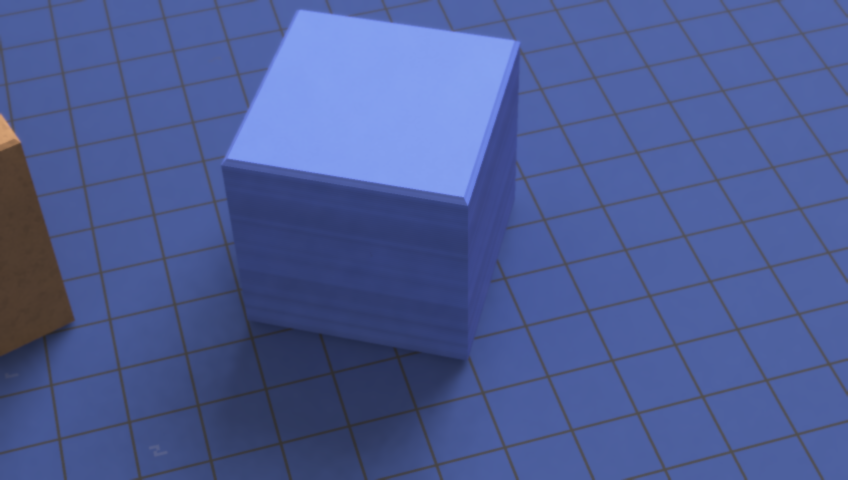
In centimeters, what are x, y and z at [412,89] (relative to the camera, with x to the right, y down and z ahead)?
(-0.2, -3.0, 29.8)

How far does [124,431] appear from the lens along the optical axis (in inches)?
11.91

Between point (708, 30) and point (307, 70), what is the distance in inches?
5.12

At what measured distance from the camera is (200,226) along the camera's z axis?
0.34m

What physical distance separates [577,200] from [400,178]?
75 mm

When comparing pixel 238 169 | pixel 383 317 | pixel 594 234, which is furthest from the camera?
pixel 594 234

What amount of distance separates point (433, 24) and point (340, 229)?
0.12 metres

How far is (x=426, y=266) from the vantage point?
293mm

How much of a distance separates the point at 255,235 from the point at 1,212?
5.0 centimetres

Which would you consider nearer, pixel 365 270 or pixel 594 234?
pixel 365 270

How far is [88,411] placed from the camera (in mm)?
306

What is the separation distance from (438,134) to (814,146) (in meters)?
0.11

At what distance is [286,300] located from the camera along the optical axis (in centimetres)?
31.2

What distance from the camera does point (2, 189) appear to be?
287 millimetres

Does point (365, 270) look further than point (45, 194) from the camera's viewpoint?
No

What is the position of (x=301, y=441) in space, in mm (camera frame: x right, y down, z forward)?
(-25, 41, 300)

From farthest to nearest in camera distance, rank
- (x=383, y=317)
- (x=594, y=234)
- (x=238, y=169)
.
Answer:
1. (x=594, y=234)
2. (x=383, y=317)
3. (x=238, y=169)

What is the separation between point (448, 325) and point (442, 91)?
48 mm

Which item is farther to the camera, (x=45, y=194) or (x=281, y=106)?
(x=45, y=194)

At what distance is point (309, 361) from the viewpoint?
1.030ft

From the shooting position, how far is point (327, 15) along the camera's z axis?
315 millimetres

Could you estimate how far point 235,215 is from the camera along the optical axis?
29.6cm

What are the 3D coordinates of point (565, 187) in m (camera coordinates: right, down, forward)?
(0.033, -0.012, 0.348)
